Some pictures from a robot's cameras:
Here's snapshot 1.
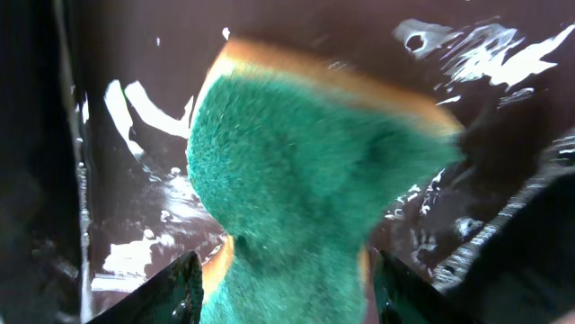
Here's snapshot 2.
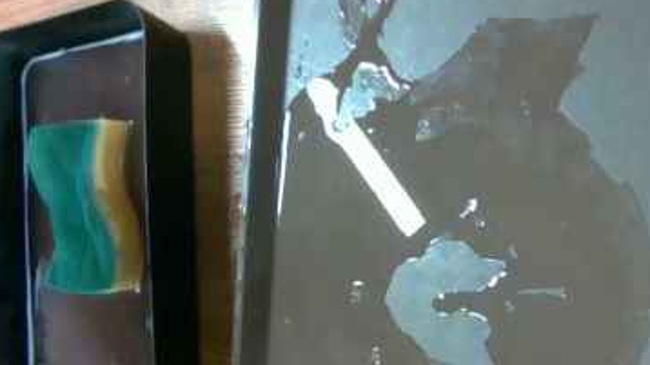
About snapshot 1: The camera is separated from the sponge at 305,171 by 8.6 cm.
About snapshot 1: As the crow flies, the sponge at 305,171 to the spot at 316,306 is 5.1 cm.
